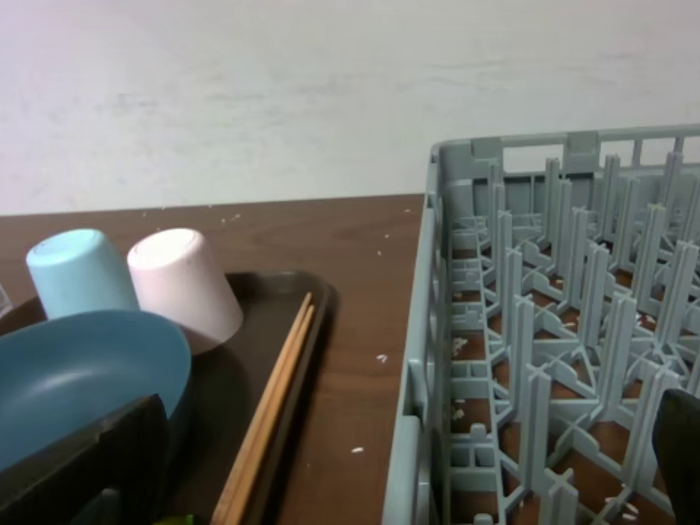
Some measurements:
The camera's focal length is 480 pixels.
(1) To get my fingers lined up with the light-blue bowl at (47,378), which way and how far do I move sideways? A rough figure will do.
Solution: 11 inches to the left
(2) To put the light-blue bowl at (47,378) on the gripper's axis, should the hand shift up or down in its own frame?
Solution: down
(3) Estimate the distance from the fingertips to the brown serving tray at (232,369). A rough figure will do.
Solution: 12 inches
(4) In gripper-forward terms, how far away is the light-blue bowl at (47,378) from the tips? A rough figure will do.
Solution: 8 inches
